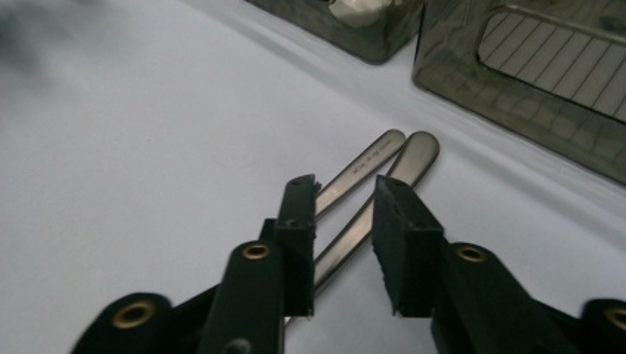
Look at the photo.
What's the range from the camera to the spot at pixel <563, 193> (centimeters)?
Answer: 15.0 cm
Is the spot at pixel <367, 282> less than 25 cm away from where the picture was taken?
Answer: yep
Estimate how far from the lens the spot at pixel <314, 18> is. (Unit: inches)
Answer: 8.5 in
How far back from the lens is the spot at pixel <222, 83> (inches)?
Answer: 8.5 in
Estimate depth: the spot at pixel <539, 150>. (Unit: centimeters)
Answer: 16.3 cm
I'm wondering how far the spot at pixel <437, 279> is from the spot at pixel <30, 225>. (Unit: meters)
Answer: 0.210 m
